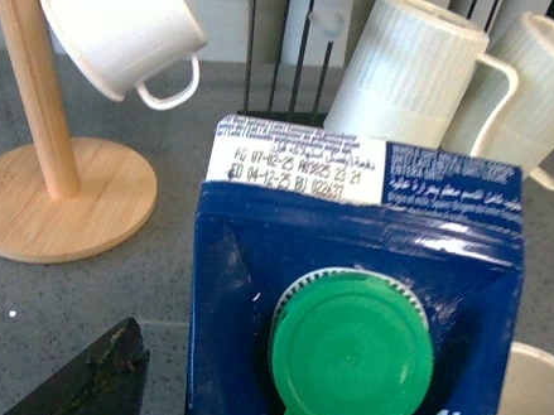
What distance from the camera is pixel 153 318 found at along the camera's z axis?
30.5cm

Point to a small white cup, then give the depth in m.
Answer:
[128,15], 0.273 m

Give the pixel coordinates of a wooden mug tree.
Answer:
(25,72)

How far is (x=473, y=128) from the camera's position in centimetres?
32.7

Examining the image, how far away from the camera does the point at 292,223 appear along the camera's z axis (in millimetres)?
94

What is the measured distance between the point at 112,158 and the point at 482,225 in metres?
0.344

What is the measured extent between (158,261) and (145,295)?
0.030m

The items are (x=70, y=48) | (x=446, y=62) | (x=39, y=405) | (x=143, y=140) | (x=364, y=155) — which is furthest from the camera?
(x=143, y=140)

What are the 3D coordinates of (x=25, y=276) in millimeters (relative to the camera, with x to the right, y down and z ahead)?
(-157, 43, 321)

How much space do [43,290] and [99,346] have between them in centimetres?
25.4

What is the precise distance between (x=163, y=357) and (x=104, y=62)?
0.546ft

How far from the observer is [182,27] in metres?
0.286

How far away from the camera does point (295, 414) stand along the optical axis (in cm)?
8.7

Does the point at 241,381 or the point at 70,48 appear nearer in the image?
the point at 241,381

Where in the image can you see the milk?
[355, 351]

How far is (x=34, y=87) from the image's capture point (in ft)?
0.989

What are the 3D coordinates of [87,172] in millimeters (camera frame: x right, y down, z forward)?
(-139, -26, 380)

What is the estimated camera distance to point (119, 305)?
1.017 ft

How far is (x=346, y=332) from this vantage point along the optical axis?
86mm

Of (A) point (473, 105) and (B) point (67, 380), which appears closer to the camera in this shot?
(B) point (67, 380)
